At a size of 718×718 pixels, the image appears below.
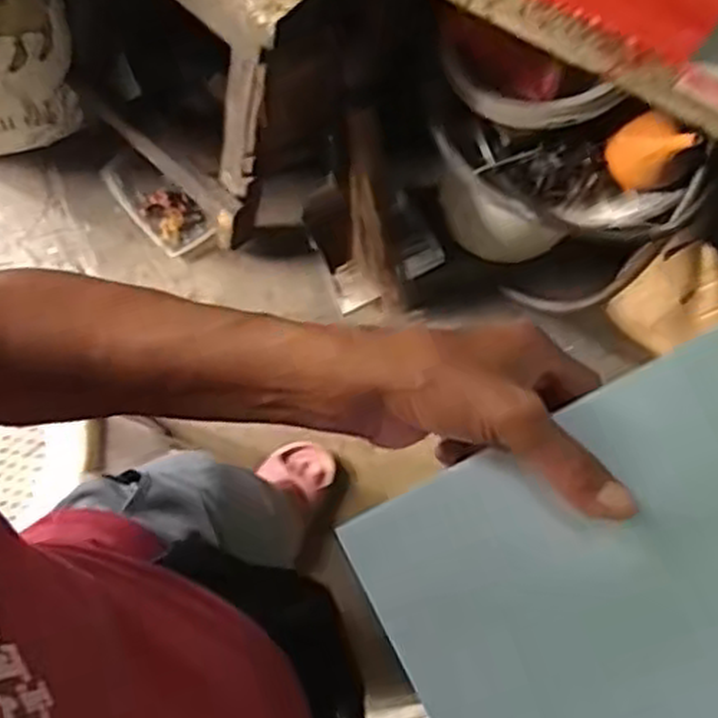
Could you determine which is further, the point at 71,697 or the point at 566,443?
the point at 566,443

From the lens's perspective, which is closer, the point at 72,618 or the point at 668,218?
the point at 72,618

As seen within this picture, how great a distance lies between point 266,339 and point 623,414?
0.163 meters

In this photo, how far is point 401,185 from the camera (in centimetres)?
156.9

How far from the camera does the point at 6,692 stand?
9.56 inches

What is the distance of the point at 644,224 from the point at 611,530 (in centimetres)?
93.0

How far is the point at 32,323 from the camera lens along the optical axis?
384mm

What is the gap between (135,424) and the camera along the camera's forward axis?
136.5 cm

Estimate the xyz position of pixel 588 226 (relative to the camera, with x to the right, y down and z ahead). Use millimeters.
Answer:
(323, -192, 1180)

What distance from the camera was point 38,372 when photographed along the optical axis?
0.388 meters

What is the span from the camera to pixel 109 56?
4.477 ft

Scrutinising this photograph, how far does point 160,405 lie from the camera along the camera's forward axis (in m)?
0.408

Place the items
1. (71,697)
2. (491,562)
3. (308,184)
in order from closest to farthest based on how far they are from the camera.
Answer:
(71,697) → (491,562) → (308,184)

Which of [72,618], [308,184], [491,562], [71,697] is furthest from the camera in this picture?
[308,184]

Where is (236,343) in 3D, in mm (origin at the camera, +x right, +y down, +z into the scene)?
(-59, -8, 379)

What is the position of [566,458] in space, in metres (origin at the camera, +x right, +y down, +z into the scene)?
(0.087, 0.042, 0.358)

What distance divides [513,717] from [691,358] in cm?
17.1

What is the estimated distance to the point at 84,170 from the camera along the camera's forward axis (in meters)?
1.610

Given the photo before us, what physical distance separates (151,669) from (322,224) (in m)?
1.279

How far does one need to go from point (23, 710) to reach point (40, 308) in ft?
0.662

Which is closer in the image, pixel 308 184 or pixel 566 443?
pixel 566 443

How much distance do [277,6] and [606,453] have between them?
736 mm

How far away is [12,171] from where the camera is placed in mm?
1612
